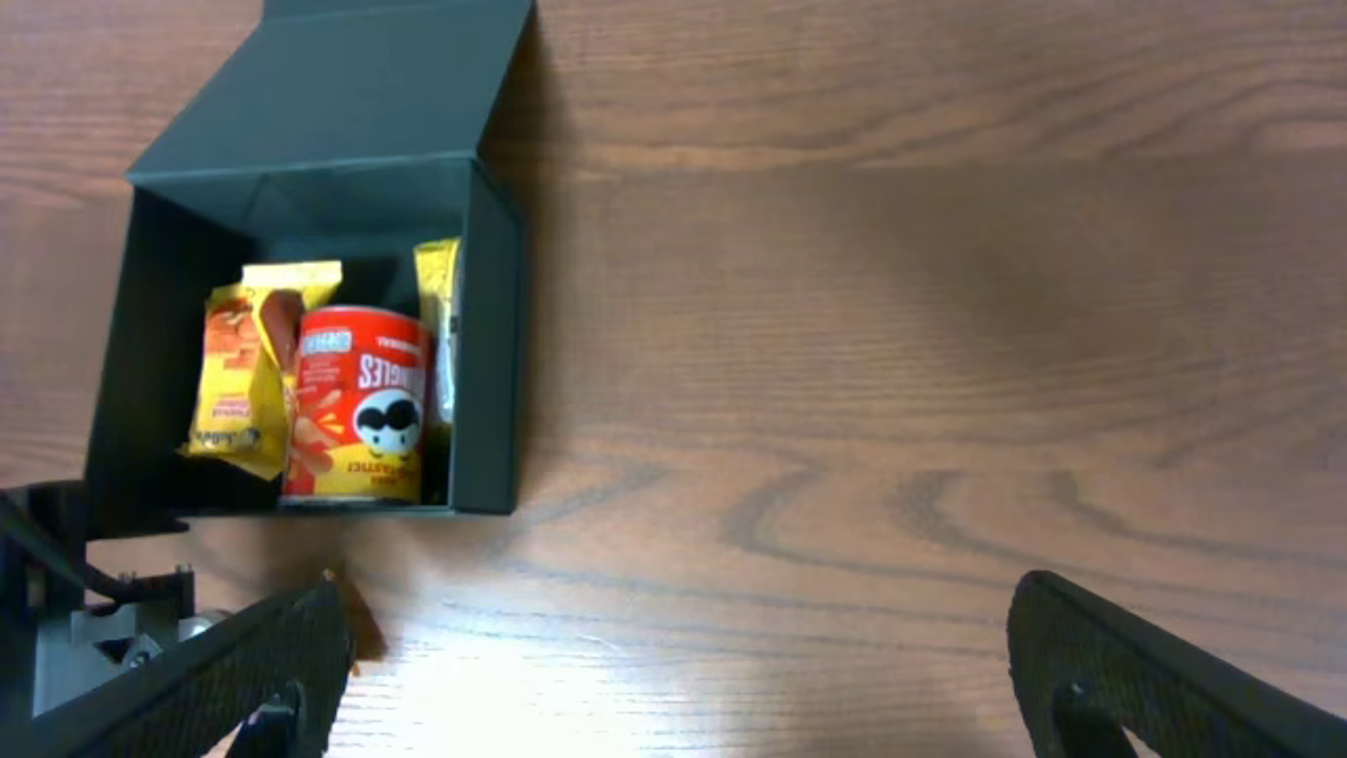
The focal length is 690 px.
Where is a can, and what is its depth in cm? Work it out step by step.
Position in the image: (363, 361)
Edges: (350, 503), (365, 307)
Span in the image = sqrt((365 - 350)^2 + (503 - 307)^2) = 197 px
Real span ≈ 10.0 cm
Distance from the camera = focal length * real span / span in the image = 690 * 10.0 / 197 = 35.0 cm
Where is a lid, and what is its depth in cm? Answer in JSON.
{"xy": [358, 83], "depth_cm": 38.3}
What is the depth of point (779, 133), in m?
0.42
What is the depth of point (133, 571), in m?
0.41
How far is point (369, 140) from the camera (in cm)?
35.5
